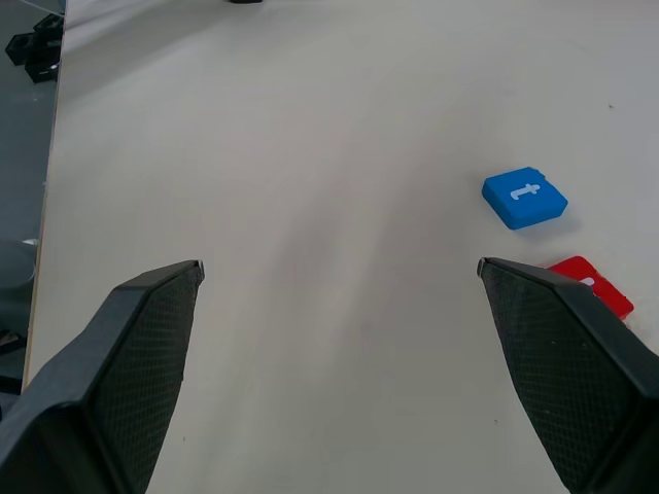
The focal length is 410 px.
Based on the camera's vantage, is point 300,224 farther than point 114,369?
Yes

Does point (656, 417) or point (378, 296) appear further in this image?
point (378, 296)

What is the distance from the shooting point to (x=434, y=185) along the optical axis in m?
0.231

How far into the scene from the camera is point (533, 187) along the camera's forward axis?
20.9 centimetres

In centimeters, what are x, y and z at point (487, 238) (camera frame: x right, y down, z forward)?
(8.2, -0.4, 20.2)

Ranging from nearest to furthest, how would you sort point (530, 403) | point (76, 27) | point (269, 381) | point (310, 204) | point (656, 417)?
point (656, 417)
point (530, 403)
point (269, 381)
point (310, 204)
point (76, 27)

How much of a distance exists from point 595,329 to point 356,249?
143mm

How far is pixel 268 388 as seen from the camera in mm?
165

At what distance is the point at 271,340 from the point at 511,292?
0.116 m

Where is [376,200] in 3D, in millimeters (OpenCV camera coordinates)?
(29, -26, 227)

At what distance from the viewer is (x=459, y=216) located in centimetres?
21.3

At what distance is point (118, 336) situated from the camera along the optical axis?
0.063 metres

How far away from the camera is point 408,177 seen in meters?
0.237

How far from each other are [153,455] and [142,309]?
0.086ft

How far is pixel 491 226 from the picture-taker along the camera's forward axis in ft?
0.679

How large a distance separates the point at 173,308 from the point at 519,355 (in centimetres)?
7.2

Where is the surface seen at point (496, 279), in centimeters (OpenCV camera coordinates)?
(4.1, 0.8, 9.6)

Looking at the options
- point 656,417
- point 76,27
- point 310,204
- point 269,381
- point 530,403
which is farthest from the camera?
point 76,27

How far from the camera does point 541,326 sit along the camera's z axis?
0.076 m

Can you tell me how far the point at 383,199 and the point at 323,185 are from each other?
0.120ft

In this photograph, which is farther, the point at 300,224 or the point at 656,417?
the point at 300,224

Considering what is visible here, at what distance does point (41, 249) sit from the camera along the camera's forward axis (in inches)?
9.67

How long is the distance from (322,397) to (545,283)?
108mm
